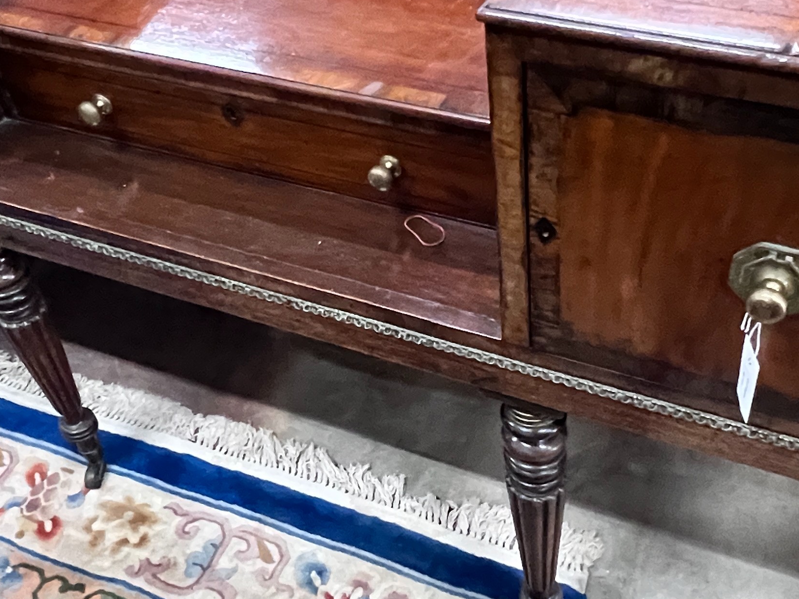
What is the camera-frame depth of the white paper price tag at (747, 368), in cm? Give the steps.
Edges: (753, 315), (744, 423)
True span across the line of sight ≈ 8.0 cm
Span in the image = √((753 − 744)² + (423 − 315)²) = 108 px
Focal length ≈ 990 px
Depth = focal length × true span ÷ span in the image = 990 × 8.0 ÷ 108 = 73.3 cm
